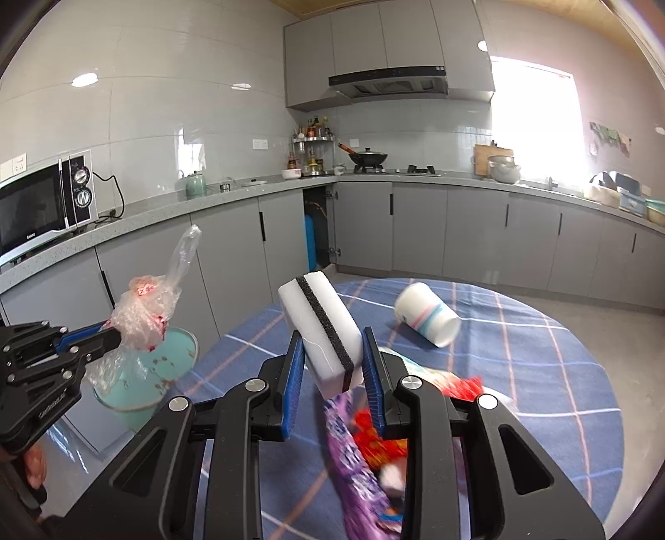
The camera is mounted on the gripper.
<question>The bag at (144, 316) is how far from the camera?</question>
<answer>0.16 meters</answer>
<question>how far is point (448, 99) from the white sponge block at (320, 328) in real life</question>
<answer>2.36 meters</answer>
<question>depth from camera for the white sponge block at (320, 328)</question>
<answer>0.12 meters</answer>
